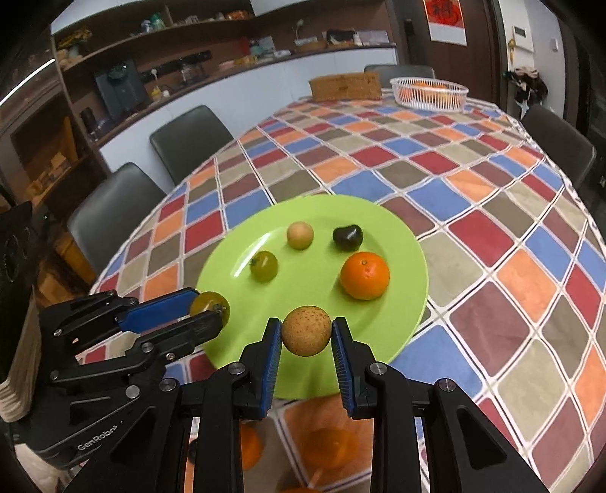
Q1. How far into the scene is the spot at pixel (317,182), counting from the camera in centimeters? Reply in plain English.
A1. In this image, the depth of the spot at pixel (317,182) is roughly 33.2 cm.

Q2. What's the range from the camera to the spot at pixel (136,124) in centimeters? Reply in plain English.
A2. From the viewpoint of this photo, the spot at pixel (136,124) is 67.0 cm away.

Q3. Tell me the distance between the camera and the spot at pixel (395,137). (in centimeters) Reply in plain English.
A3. The camera is separated from the spot at pixel (395,137) by 39.6 cm.

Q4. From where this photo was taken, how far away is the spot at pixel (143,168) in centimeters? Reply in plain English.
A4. The estimated depth of the spot at pixel (143,168) from the camera is 76.4 cm.

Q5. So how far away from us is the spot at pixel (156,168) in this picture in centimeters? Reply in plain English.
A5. The camera sees the spot at pixel (156,168) at a depth of 81.9 cm.

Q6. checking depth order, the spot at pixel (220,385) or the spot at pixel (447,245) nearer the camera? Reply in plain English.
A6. Of the two, the spot at pixel (220,385) and the spot at pixel (447,245), the one nearest the camera is the spot at pixel (220,385).

